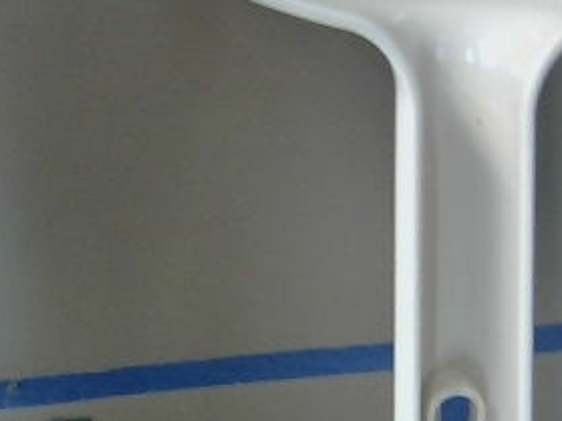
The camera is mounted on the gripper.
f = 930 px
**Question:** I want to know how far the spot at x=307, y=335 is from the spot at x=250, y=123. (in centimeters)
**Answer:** 6.8 cm

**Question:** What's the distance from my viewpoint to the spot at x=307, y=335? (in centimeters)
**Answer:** 28.5 cm

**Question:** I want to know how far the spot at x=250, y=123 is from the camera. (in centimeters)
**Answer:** 26.8 cm

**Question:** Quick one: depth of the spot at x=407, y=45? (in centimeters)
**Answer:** 25.2 cm

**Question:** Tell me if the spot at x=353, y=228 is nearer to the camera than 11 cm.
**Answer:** No

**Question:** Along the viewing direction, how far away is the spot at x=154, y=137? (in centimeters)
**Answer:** 26.7 cm

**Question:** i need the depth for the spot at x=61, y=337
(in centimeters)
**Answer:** 28.0 cm

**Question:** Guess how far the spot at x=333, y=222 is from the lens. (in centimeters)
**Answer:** 27.7 cm

